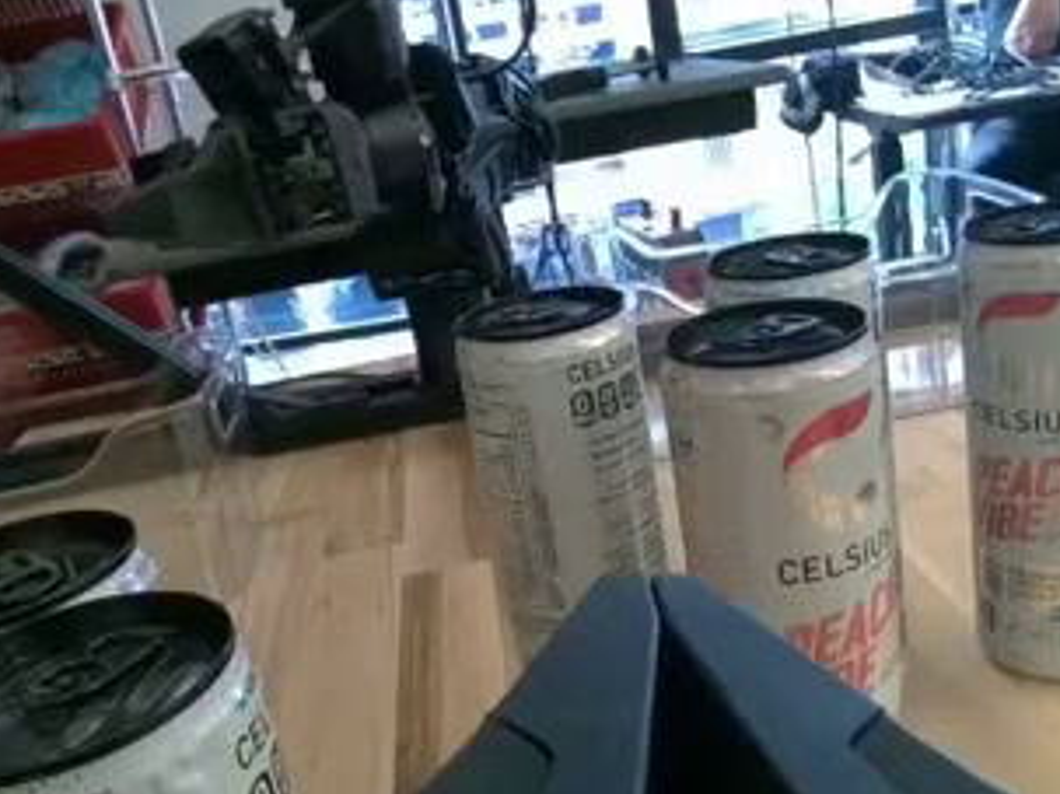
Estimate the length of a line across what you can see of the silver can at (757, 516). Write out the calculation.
Real span ≈ 5.7 cm
Endpoints: (684, 526), (892, 498)
Span in pixels = √((892 − 684)² + (526 − 498)²) = 210 px
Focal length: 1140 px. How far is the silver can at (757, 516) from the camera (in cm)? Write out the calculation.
Depth = focal length × real span / span in pixels = 1140 × 5.7 / 210 = 30.9 cm
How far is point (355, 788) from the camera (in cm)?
38.6
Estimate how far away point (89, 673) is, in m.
0.181
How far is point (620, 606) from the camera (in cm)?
9.6
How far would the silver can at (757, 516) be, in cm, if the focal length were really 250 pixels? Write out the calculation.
Depth = focal length × real span / span in pixels = 250 × 5.7 / 210 = 6.8 cm
